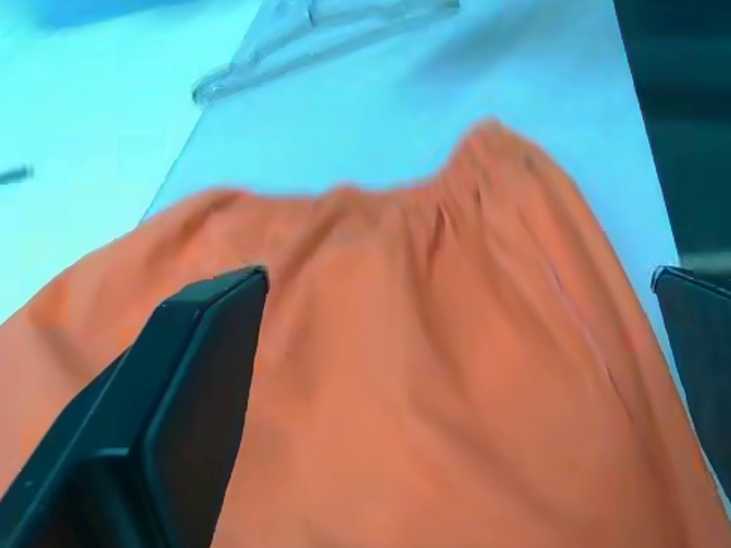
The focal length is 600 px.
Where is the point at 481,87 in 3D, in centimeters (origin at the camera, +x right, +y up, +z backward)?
(8.8, 14.4, -44.6)

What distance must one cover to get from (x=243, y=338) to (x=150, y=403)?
0.030 meters

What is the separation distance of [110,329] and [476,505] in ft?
0.813

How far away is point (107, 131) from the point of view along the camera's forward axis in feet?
1.904

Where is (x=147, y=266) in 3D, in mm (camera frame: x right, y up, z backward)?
(-138, 5, -384)

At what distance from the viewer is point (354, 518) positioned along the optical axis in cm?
24.0

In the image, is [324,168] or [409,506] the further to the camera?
[324,168]

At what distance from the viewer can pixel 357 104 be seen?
482 millimetres

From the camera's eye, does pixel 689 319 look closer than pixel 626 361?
Yes

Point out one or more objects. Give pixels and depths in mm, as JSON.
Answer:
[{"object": "shorts", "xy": [421, 376], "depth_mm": 264}]

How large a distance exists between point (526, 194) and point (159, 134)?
379mm

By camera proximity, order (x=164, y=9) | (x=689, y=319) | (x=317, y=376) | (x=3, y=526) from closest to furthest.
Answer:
(x=3, y=526)
(x=689, y=319)
(x=317, y=376)
(x=164, y=9)

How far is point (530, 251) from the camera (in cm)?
27.6

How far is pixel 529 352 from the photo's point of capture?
10.28 inches

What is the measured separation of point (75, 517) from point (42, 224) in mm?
503

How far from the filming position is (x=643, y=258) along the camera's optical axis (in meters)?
0.298

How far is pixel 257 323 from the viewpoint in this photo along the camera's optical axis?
0.344ft

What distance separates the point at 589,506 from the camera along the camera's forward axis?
0.215m
